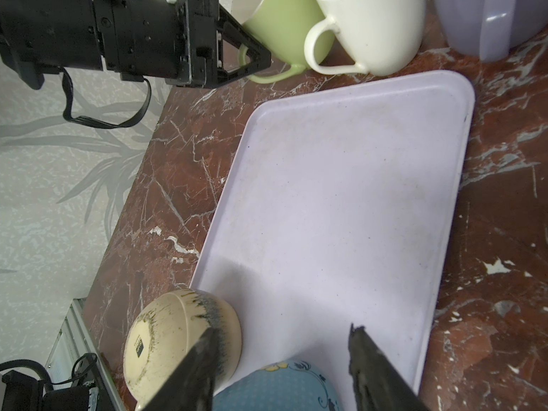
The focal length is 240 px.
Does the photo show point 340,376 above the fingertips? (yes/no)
No
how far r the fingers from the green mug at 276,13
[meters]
0.256 metres
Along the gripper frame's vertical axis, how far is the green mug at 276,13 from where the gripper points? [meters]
0.135 metres up
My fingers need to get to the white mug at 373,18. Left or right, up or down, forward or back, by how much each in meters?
0.076 metres to the right, then 0.124 metres up, then 0.167 metres forward
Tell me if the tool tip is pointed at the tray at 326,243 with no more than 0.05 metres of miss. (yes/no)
No
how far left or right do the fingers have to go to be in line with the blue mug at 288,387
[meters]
0.007 metres to the right
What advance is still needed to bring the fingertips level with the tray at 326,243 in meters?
0.130 metres
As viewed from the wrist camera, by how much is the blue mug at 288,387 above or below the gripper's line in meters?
0.096 metres down
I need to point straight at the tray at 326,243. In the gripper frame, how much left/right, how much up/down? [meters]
0.047 metres to the right, then 0.052 metres down
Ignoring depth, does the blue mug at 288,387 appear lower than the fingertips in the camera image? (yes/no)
Yes
